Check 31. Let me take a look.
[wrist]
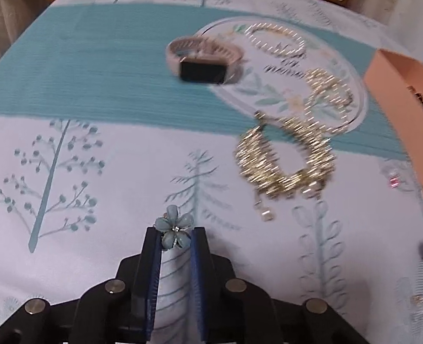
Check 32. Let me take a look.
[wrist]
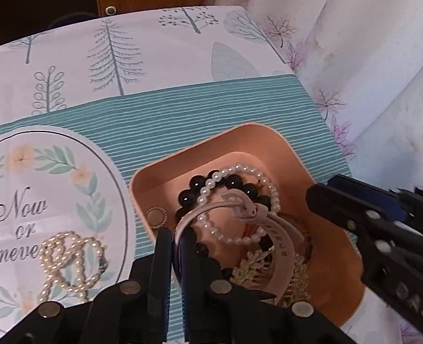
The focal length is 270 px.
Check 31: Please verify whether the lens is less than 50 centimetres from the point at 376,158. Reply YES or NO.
YES

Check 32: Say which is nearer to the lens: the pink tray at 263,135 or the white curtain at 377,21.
the pink tray

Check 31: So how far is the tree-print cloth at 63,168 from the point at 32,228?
4.8 centimetres

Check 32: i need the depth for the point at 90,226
19.5 centimetres

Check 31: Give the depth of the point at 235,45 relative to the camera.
26.6 centimetres

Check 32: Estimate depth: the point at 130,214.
20.7 centimetres

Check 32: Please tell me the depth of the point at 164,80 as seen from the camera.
27.0 centimetres

